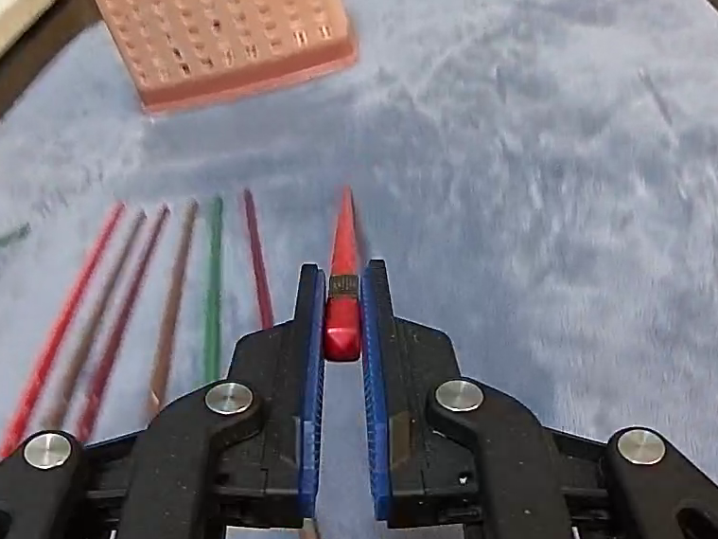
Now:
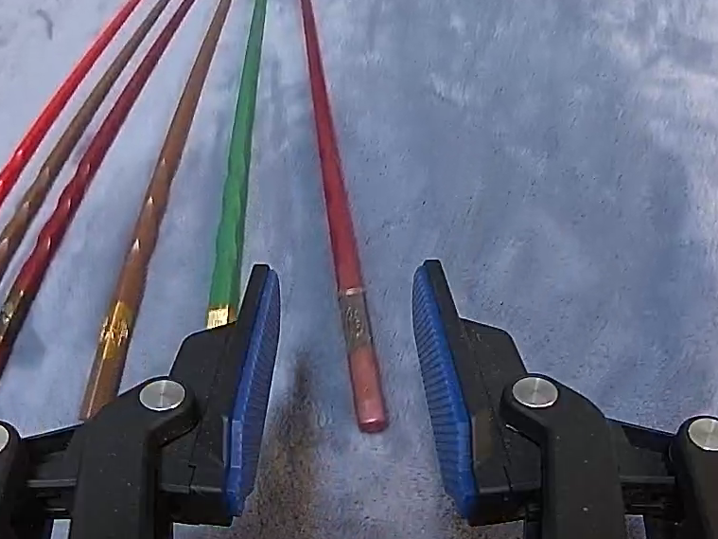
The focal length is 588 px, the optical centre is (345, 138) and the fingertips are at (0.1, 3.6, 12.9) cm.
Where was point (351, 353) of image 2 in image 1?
out of view
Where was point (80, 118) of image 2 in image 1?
[82, 350]
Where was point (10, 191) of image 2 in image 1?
[34, 413]
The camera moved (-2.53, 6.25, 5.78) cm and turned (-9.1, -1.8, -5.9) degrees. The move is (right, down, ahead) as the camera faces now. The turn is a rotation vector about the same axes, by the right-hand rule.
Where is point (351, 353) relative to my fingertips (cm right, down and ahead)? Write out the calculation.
In image 1: out of view, so can't triangulate
Estimated depth ≈ 14.7 cm
Right of the camera ≈ 0.2 cm
Down from the camera ≈ 5.6 cm
Offset = (right, down, depth) − fingertips = (0.2, 5.6, 14.7) − (0.1, 3.6, 12.9) = (0.1, 2.0, 1.8) cm
Between the fingers? no
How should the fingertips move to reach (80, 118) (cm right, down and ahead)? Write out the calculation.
In image 1: (82, 350)
Lens distortion: too large to triangulate
Estimated depth ≈ 24.1 cm
Right of the camera ≈ -11.7 cm
Down from the camera ≈ -0.9 cm
Offset = (right, down, depth) − fingertips = (-11.7, -0.9, 24.1) − (0.1, 3.6, 12.9) = (-11.8, -4.5, 11.2) cm
Between the fingers? no
